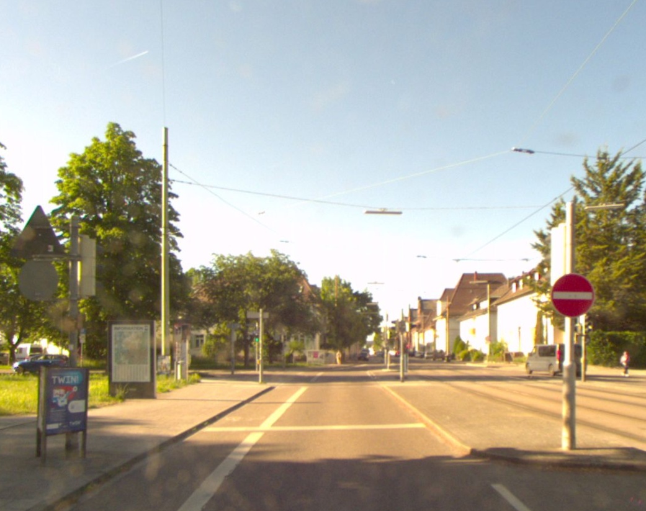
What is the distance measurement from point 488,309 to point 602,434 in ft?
232

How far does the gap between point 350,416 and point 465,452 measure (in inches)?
226

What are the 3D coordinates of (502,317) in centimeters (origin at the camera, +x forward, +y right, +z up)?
(6972, 2259, -797)

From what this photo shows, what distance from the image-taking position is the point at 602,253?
4303 cm

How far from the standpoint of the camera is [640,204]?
155 feet

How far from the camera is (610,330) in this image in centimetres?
4427

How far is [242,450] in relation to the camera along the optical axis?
9106 mm

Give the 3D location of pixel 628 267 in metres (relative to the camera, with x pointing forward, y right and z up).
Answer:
(42.04, 22.79, -1.03)

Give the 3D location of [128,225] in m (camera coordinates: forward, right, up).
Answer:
(29.59, -9.85, 1.35)

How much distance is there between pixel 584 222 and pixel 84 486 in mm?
44673

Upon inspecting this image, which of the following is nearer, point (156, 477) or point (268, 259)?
point (156, 477)

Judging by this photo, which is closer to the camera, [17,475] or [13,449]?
[17,475]

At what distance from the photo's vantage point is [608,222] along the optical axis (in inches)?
1807

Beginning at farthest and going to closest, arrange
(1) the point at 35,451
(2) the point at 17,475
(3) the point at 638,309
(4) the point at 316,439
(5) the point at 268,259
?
1. (5) the point at 268,259
2. (3) the point at 638,309
3. (4) the point at 316,439
4. (1) the point at 35,451
5. (2) the point at 17,475

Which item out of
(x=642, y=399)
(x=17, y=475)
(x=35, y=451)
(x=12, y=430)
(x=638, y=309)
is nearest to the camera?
(x=17, y=475)

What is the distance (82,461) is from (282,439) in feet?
11.9

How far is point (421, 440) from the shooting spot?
971 centimetres

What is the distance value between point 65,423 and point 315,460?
11.6 ft

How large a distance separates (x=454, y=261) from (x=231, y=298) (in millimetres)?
23439

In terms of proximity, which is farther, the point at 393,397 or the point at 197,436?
the point at 393,397

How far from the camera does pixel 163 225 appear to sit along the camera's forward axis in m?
31.0

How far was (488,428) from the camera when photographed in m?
10.2

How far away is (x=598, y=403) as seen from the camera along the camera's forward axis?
51.7 ft
